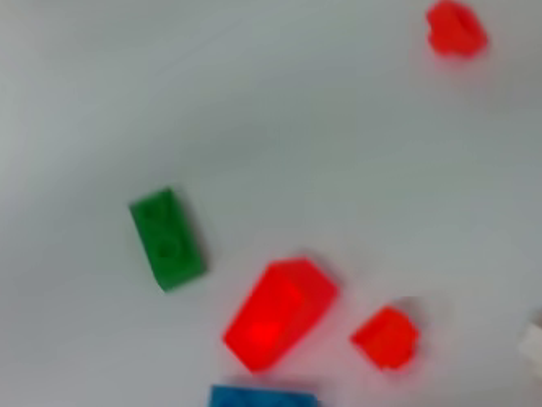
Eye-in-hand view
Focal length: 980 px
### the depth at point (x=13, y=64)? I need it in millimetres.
383 millimetres.

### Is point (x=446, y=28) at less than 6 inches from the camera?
No.

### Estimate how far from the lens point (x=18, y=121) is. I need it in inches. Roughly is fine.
15 inches.

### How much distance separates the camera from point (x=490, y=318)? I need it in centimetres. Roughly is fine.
29 centimetres.

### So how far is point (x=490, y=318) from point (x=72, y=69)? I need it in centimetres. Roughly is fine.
18 centimetres.

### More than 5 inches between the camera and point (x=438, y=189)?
Yes.

